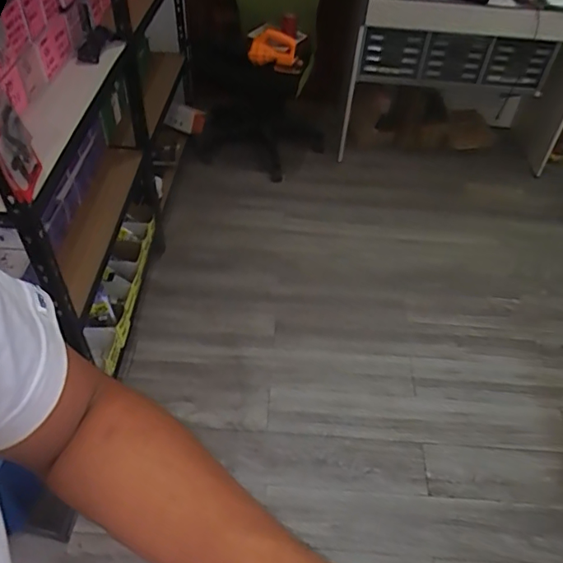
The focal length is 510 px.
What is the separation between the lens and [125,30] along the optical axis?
1.287 m

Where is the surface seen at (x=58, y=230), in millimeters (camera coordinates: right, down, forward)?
(-551, -125, 1249)

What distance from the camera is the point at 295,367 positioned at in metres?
1.579

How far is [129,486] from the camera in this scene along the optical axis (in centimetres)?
32.8

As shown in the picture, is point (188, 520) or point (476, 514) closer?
point (188, 520)

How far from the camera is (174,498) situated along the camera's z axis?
319 millimetres

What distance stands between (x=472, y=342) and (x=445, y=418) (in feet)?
1.100

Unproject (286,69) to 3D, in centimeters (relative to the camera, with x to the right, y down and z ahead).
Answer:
(1.6, -77.4, 185.2)

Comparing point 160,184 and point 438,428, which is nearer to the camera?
point 438,428

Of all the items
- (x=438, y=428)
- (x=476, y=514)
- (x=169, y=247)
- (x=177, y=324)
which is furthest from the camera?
(x=169, y=247)

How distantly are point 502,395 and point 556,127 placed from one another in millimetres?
1286

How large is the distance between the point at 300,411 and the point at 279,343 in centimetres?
24.9

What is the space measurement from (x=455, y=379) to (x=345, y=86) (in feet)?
4.060

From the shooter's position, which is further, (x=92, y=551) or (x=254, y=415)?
(x=254, y=415)

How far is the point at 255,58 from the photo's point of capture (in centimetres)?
194.4

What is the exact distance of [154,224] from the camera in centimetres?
166.6

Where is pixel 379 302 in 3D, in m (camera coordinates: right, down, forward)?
(0.350, 0.075, 1.810)

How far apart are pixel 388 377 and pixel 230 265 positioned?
0.686 meters

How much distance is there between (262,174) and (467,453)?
139.7 cm

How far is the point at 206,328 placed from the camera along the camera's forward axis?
1.684 m

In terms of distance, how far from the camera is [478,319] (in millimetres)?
1789

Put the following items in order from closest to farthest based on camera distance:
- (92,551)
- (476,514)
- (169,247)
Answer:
(92,551)
(476,514)
(169,247)

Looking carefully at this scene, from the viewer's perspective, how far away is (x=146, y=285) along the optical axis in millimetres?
1783
